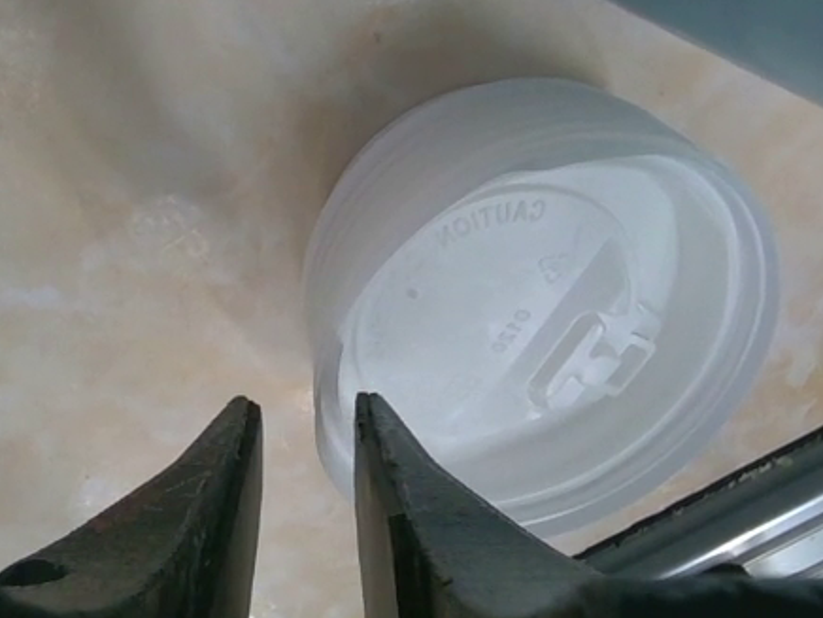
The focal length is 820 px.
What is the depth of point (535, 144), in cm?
14.3
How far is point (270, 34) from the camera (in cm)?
16.2
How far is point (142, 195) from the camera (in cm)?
17.4
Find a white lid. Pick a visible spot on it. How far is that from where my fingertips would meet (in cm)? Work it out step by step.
Where the fingertips would meet: at (307, 409), depth ≈ 14.9 cm
White lid: at (542, 299), depth ≈ 16.1 cm
Forward = object depth - fingertip depth = 16.1 - 14.9 = 1.2 cm
Right of the fingertips ≈ 4.6 cm
Down from the fingertips ≈ -2.0 cm
Distance = √(forward² + right² + down²) = √(1.2² + 4.6² + (-2.0)²) = 5.2 cm
